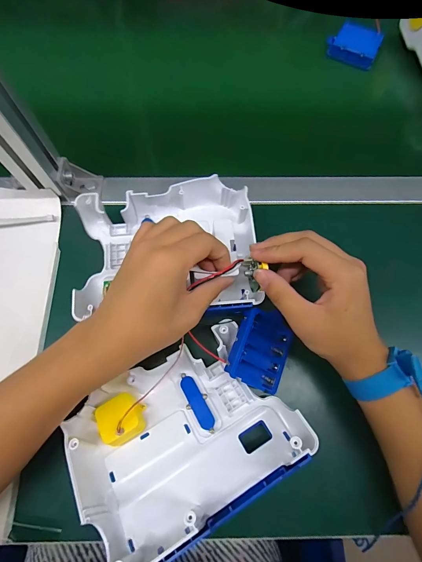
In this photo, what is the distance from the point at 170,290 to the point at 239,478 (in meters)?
0.18

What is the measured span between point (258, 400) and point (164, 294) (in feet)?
0.49

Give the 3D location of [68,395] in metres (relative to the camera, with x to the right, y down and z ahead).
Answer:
(-0.112, 0.090, 0.233)

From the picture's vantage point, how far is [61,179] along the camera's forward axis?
1.143 feet

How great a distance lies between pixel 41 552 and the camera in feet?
1.36

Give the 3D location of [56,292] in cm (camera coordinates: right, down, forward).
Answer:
(-17.7, 1.3, 34.3)

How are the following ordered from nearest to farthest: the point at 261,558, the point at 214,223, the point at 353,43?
the point at 214,223, the point at 261,558, the point at 353,43

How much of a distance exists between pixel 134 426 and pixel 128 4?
0.77 m

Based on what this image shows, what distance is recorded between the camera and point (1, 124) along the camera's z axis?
27.6 cm

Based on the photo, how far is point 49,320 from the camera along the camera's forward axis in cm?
33.4

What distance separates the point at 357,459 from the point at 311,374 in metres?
0.09

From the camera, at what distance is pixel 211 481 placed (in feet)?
0.86

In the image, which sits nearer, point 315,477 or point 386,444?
point 386,444

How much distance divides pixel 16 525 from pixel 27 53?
2.463 ft

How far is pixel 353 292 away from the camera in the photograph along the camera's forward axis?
236 millimetres

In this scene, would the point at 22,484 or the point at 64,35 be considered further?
the point at 64,35

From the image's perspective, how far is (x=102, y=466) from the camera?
27.3 centimetres

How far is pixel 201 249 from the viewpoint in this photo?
0.23m

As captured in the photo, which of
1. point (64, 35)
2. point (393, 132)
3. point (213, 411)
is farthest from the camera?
point (64, 35)

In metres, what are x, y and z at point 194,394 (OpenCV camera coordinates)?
(-0.016, 0.111, 0.292)

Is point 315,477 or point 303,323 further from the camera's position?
point 315,477

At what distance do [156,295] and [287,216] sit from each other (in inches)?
9.07

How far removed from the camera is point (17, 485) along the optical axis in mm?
282
